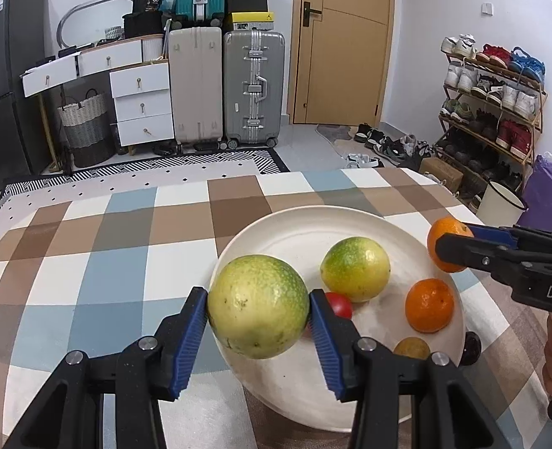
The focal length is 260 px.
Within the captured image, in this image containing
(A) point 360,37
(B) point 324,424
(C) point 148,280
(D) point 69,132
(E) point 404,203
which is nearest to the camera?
(B) point 324,424

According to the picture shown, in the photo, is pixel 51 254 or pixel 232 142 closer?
pixel 51 254

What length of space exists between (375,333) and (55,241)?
0.334 m

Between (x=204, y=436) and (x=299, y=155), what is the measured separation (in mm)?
1573

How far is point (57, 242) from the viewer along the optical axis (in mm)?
213

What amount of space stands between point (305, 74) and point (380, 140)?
829 millimetres

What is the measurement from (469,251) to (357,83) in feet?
8.035

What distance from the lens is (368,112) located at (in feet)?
7.543

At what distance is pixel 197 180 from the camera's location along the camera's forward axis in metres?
1.224

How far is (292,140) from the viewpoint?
5.834ft

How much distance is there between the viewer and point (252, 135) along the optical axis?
151.9 cm

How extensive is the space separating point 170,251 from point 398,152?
1.828 m

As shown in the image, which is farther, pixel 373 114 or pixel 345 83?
pixel 373 114

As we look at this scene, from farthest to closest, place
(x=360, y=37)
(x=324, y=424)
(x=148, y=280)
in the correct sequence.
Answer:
(x=360, y=37) > (x=148, y=280) > (x=324, y=424)

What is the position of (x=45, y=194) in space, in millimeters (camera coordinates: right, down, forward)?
(-1343, -186, 1054)

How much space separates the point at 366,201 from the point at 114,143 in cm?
168.3

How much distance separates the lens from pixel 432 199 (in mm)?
341

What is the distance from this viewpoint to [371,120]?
2.370 m

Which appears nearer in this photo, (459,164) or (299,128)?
(459,164)

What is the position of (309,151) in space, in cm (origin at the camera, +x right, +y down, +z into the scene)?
(22.2, -47.4, 163.4)

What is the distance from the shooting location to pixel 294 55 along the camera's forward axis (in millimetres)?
1769

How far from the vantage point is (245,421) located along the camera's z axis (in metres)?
0.119

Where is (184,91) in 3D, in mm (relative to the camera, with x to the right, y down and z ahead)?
(-507, -759, 1265)
